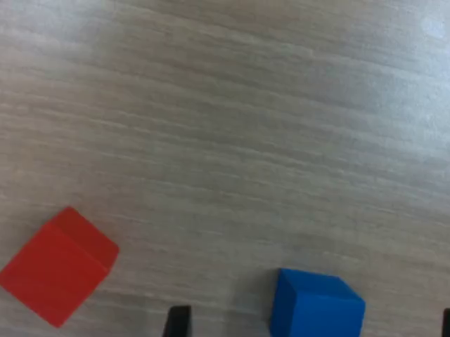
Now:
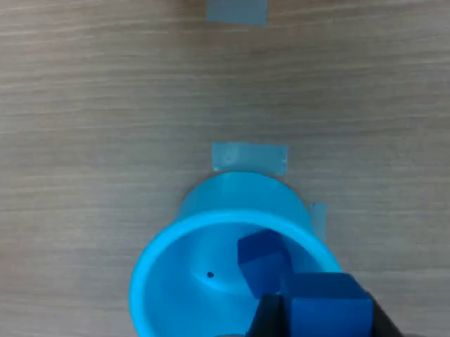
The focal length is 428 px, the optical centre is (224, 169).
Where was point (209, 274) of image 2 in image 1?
out of view
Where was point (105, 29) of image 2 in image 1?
out of view
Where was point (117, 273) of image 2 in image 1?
out of view
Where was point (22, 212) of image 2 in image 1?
out of view
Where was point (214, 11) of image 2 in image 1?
out of view
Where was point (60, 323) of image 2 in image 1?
out of view
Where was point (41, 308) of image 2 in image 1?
out of view
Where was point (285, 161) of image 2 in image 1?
out of view
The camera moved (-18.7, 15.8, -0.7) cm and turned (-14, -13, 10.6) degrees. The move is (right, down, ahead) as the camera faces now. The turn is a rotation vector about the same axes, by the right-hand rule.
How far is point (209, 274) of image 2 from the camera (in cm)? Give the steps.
Same point in image 1: out of view, so can't triangulate
Estimated depth ≈ 27.2 cm
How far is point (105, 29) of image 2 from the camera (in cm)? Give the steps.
Same point in image 1: out of view, so can't triangulate
Estimated depth ≈ 23.2 cm
